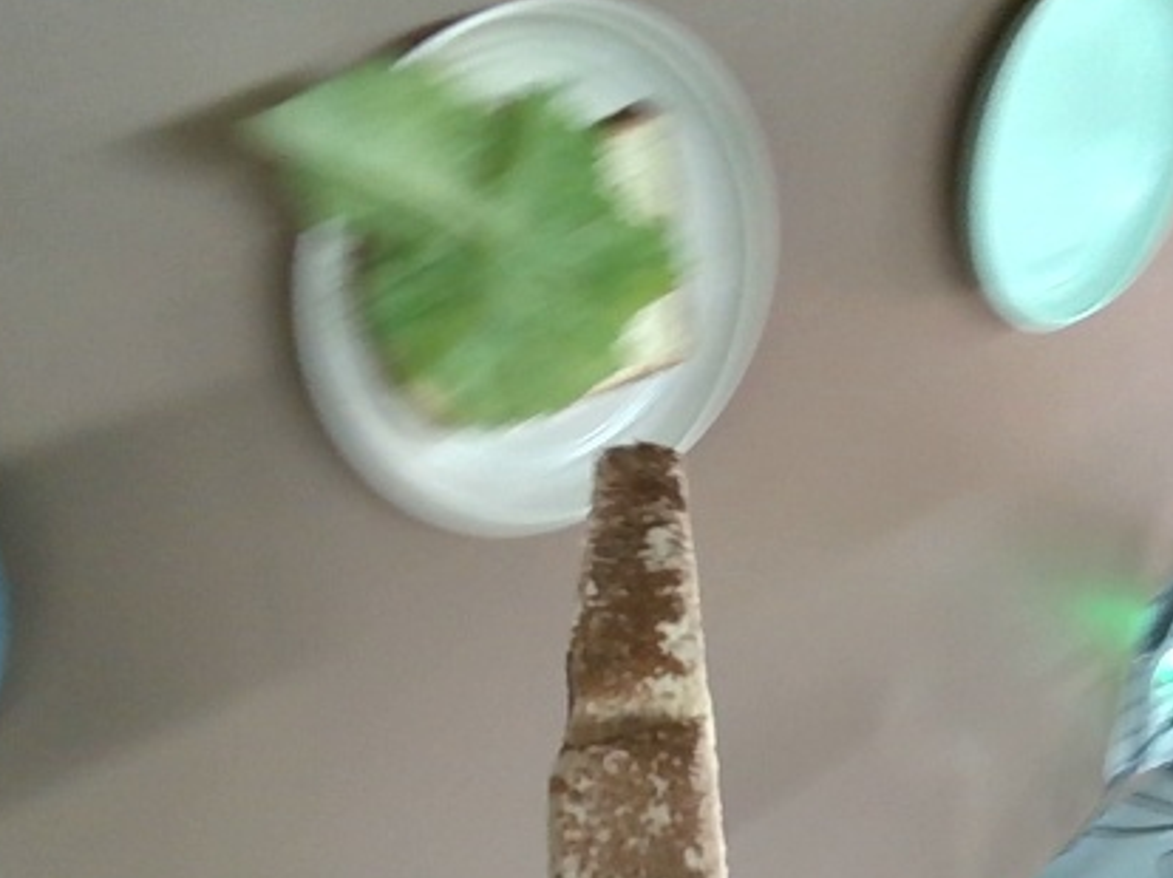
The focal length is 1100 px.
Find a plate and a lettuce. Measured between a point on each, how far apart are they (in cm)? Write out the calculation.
Plate: at (511, 480), depth ≈ 46.2 cm
Lettuce: at (505, 278), depth ≈ 39.1 cm
Difference across the image ≈ 6.5 cm
Depth difference = 46.2 - 39.1 = 7.1 cm
Total distance = sqrt(difference across the image^2 + depth difference^2) = sqrt(6.5^2 + 7.1^2) = 9.6 cm
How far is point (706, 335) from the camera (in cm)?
49.5
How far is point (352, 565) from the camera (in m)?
0.445
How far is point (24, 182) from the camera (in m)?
0.320
